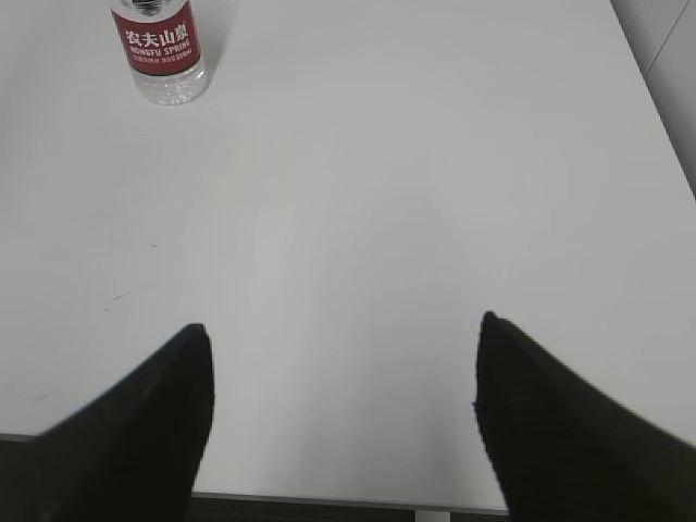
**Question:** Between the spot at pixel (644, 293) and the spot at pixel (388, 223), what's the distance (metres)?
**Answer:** 0.190 m

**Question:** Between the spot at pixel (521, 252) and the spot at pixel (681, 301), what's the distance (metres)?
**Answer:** 0.114 m

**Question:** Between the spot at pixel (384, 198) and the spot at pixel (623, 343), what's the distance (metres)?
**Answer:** 0.199 m

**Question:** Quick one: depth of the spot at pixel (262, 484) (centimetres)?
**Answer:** 30.3 cm

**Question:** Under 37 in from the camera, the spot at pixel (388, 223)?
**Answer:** yes

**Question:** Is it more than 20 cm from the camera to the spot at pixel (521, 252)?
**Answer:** yes

